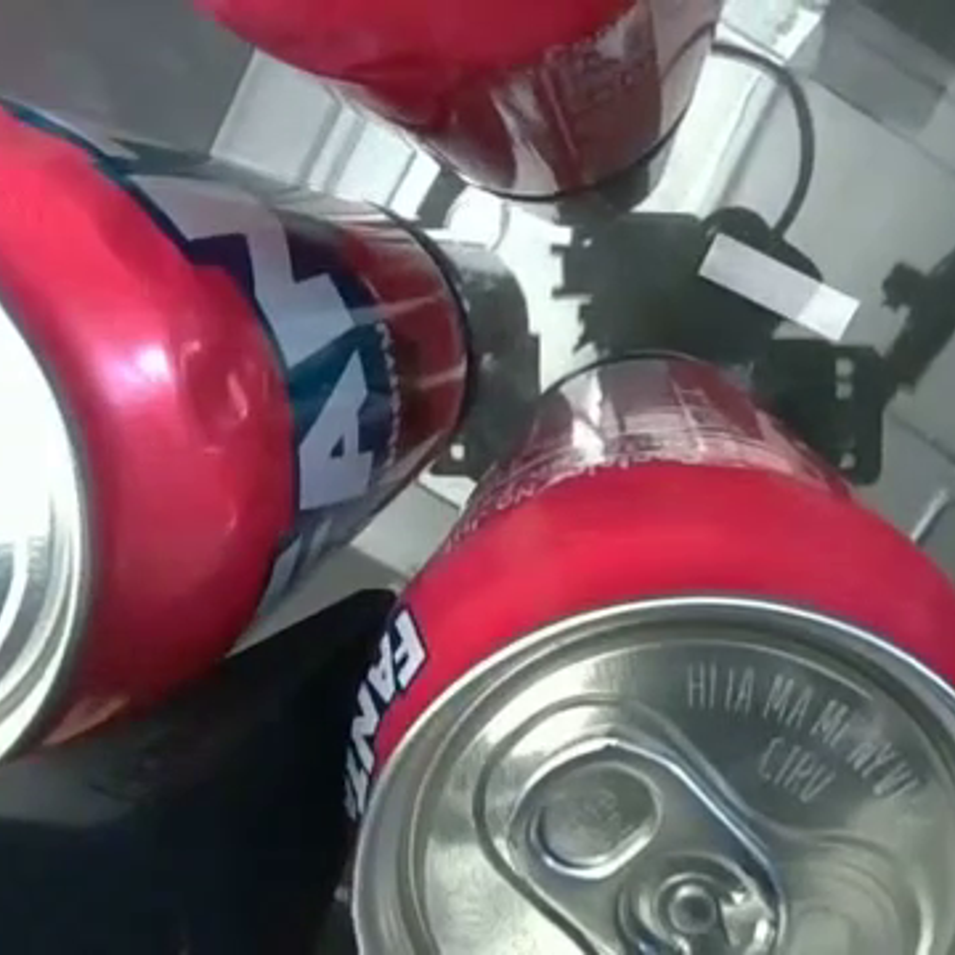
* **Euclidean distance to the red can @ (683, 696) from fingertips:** 4.5 cm.
